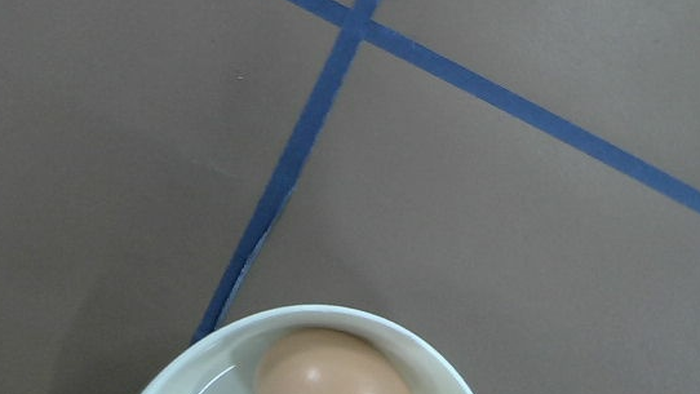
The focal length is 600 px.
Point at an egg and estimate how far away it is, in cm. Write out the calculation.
Position in the image: (323, 381)
Endpoints: (255, 385), (407, 385)
Apparent size = 407 - 255 = 152 px
True size ≈ 4.7 cm
Distance = focal length * true size / apparent size = 600 * 4.7 / 152 = 18.6 cm
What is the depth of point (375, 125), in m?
0.249
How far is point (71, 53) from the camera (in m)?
0.227
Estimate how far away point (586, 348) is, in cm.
25.0
